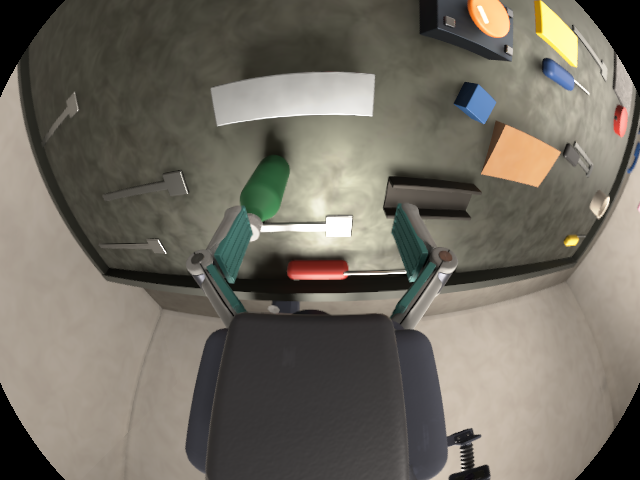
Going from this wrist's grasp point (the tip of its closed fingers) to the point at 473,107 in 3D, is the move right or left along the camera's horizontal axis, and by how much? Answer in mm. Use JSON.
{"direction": "right", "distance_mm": 234}

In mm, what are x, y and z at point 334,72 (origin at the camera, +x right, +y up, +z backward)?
(15, 170, -167)

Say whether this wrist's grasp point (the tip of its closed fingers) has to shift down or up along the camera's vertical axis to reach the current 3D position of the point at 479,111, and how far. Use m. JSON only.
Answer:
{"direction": "up", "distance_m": 0.186}

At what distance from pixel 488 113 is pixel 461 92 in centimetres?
5.5

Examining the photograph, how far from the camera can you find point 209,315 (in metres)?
2.611

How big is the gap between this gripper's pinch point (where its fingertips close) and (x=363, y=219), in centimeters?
29.8

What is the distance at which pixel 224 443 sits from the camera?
0.73 inches

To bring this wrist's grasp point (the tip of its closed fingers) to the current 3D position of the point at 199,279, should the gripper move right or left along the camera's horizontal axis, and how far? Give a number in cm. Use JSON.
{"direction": "left", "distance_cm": 6.1}

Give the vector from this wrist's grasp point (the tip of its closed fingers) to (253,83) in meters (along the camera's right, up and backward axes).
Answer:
(-0.071, 0.150, -0.036)

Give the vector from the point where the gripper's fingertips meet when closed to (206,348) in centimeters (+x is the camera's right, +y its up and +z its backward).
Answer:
(-3.4, -4.6, 8.5)

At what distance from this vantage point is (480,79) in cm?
20.8

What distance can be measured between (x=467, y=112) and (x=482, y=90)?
0.163 ft

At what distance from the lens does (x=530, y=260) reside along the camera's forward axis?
0.527 m

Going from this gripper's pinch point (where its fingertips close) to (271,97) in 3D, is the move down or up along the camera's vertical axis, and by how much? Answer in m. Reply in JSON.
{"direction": "up", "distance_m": 0.137}

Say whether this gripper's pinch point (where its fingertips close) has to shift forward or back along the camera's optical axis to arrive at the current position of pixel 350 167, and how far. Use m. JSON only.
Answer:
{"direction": "forward", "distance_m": 0.209}

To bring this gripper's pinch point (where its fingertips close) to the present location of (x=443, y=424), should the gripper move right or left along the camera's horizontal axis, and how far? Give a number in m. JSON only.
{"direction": "right", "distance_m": 0.031}

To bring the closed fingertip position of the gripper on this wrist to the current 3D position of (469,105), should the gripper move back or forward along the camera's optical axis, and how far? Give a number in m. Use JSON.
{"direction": "forward", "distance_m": 0.081}

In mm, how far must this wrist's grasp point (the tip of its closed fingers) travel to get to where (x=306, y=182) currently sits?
247

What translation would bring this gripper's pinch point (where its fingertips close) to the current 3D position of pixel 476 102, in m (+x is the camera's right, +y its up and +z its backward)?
(0.238, 0.196, -0.075)

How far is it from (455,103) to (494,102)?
0.231 ft
